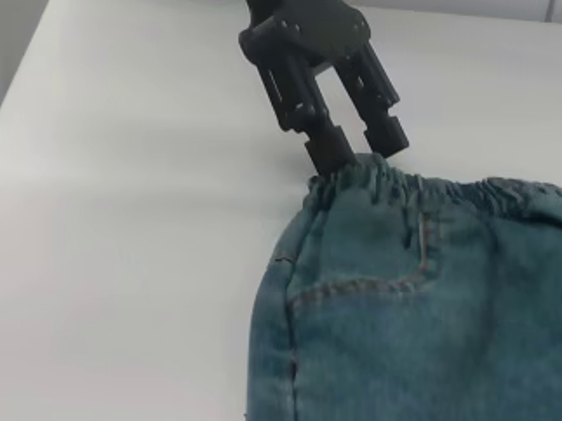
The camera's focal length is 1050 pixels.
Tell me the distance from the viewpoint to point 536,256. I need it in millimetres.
482 millimetres or so.

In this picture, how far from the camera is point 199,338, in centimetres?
That's 40.4 centimetres.

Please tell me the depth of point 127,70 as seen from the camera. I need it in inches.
I'd say 25.3 inches.

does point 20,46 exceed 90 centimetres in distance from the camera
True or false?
True.

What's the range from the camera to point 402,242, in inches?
18.9 inches.

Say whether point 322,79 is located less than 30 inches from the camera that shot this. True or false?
True.

